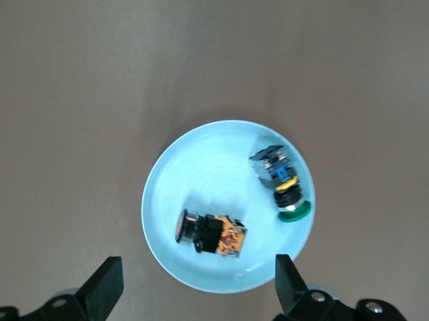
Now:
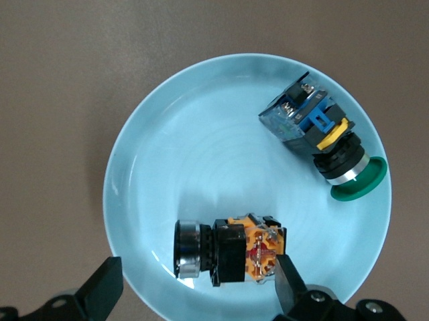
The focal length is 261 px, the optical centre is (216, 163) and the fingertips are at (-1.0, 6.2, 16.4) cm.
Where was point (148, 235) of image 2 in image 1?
[162, 213]
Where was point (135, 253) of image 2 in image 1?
[152, 223]
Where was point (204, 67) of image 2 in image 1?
[224, 123]
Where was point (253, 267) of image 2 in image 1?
[223, 247]
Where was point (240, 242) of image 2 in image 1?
[218, 230]
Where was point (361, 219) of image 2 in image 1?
[291, 235]
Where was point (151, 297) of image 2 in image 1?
[155, 250]
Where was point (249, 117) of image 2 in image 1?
[242, 157]
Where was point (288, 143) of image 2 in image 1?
[261, 180]
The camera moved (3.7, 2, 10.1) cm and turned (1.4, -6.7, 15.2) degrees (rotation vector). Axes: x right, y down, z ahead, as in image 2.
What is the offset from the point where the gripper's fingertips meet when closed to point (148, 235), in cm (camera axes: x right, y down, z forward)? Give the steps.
Same point in image 1: (162, 213)
Lens distortion: small
Without the rotation = (162, 213) rotated by (-1.4, 6.7, -15.2) degrees = (208, 227)
Disparity in x = 208 - 148 = 60 px
Pixels from centre = 208 - 216 = -8 px
Depth = (focal length * move right - pixels from centre * move ahead) / disparity = (261 * 3.7 - (-8) * 10.1) / 60 = (965.7 - (-80.8)) / 60 = 1046.5 / 60 = 17.4 cm
Right of the camera = (x - centre x) * depth / focal length = (148 - 216) * 17.4 / 261 = -4.5 cm
Down from the camera = (y - centre y) * depth / focal length = (235 - 163) * 17.4 / 261 = 4.8 cm
From the fingertips = (right, down, depth) - fingertips = (-4.5, 4.8, 17.4) - (-1.0, 6.2, 16.4) = (-3.5, -1.4, 1.0) cm
Between the fingers? maybe
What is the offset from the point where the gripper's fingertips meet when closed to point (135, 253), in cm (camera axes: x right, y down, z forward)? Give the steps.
Same point in image 1: (152, 223)
Lens distortion: small
Without the rotation = (152, 223) rotated by (-1.4, 6.7, -15.2) degrees = (201, 239)
Disparity in x = 201 - 135 = 66 px
Pixels from centre = 201 - 216 = -15 px
Depth = (focal length * move right - pixels from centre * move ahead) / disparity = (261 * 3.7 - (-15) * 10.1) / 66 = (965.7 - (-151.5)) / 66 = 1117.2 / 66 = 16.9 cm
Right of the camera = (x - centre x) * depth / focal length = (135 - 216) * 16.9 / 261 = -5.2 cm
Down from the camera = (y - centre y) * depth / focal length = (253 - 163) * 16.9 / 261 = 5.8 cm
From the fingertips = (right, down, depth) - fingertips = (-5.2, 5.8, 16.9) - (-1.0, 6.2, 16.4) = (-4.2, -0.4, 0.5) cm
Between the fingers? maybe
